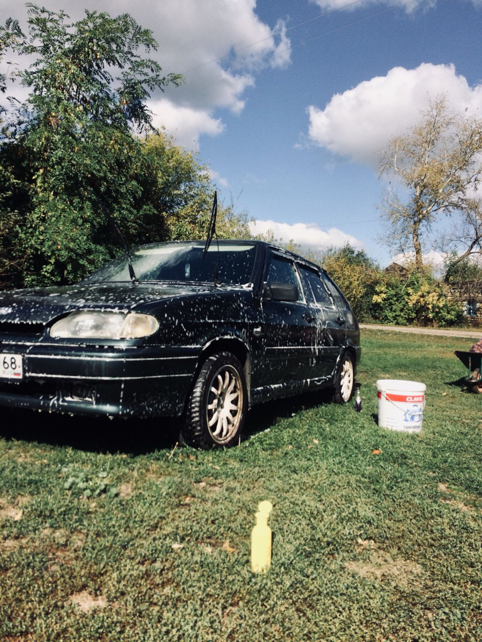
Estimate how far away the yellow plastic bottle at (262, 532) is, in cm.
225.4
